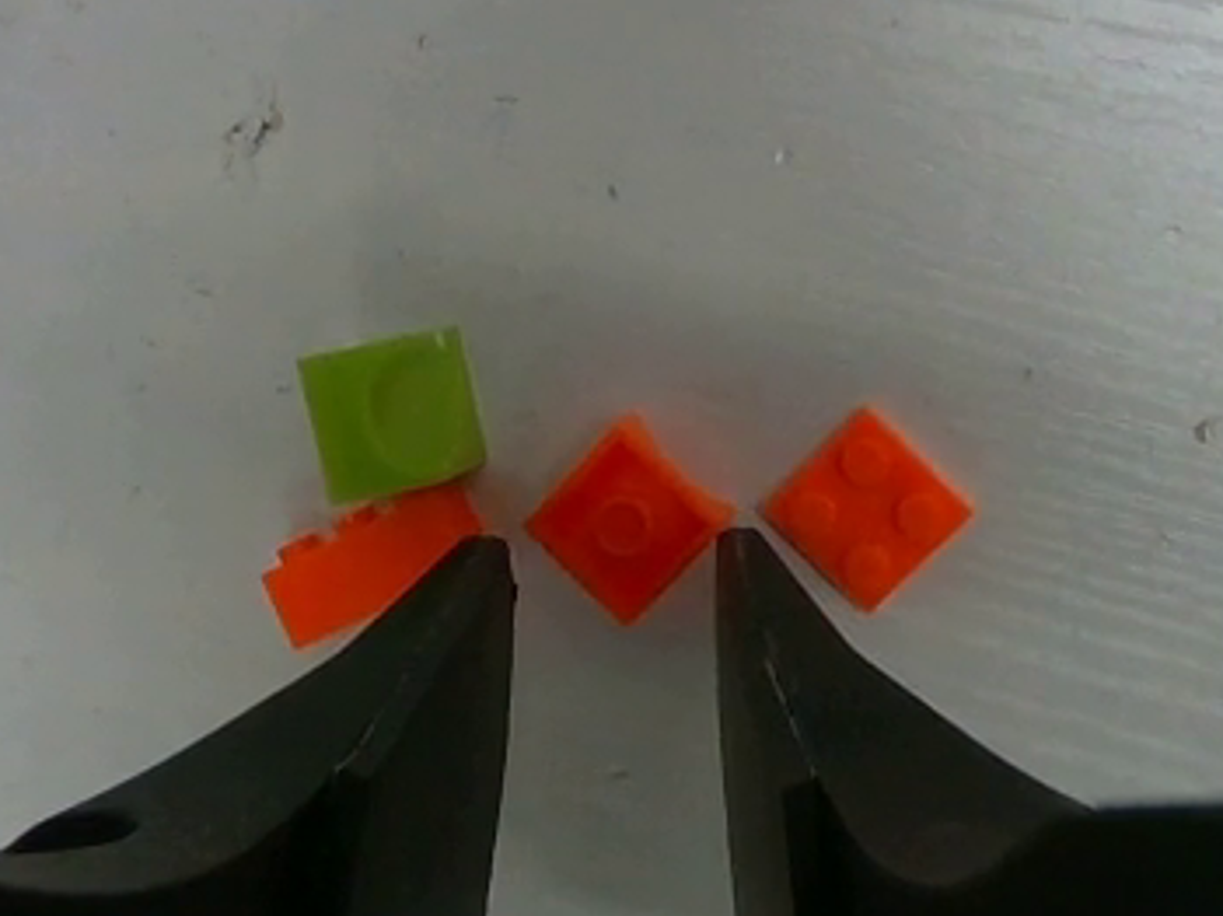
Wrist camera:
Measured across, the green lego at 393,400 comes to 0.7 in.
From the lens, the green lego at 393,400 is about 5.9 in away.
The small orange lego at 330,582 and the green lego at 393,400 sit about 0.9 in from each other.
